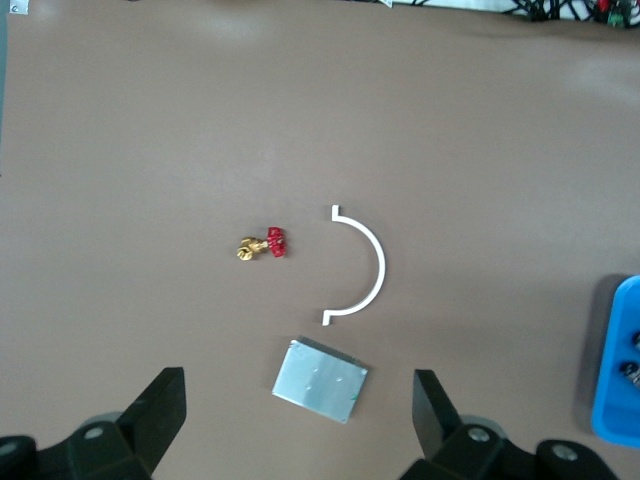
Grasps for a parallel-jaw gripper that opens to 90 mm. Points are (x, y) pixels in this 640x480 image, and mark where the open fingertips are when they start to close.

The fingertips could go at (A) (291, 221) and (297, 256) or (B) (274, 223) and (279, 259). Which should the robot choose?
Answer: B

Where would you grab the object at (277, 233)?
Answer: [[262, 244], [294, 237]]

